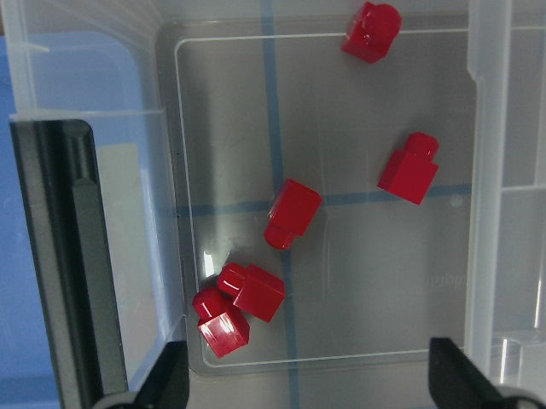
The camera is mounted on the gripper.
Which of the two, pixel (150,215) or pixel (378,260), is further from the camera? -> pixel (378,260)
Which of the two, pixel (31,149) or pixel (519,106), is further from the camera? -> pixel (519,106)
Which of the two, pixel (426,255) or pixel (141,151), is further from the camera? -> pixel (426,255)
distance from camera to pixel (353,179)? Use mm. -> 361 millimetres
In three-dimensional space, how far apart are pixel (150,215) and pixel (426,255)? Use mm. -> 256 millimetres
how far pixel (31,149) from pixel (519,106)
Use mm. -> 376 millimetres
